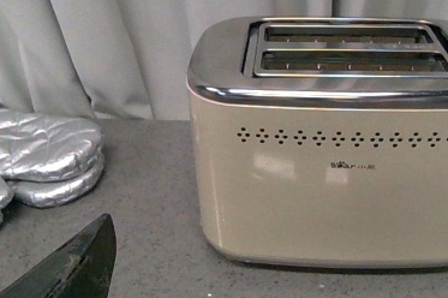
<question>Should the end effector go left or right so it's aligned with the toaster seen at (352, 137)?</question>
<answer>right</answer>
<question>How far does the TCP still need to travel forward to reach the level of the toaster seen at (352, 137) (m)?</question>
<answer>0.21</answer>
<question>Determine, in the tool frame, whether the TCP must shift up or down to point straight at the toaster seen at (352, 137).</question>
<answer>down</answer>
